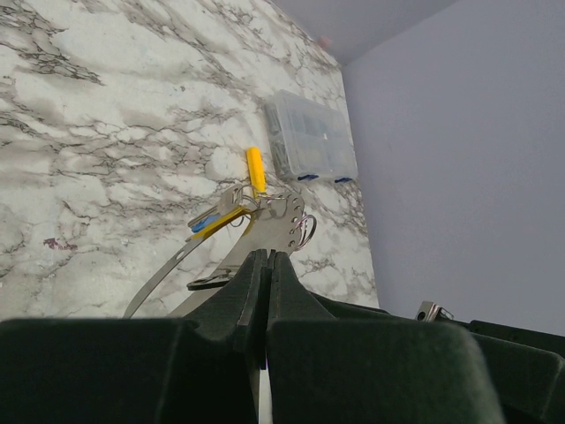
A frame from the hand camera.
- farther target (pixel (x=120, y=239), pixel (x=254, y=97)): pixel (x=254, y=97)
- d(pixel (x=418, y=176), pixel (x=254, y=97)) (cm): 38.8
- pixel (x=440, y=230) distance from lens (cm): 68.4
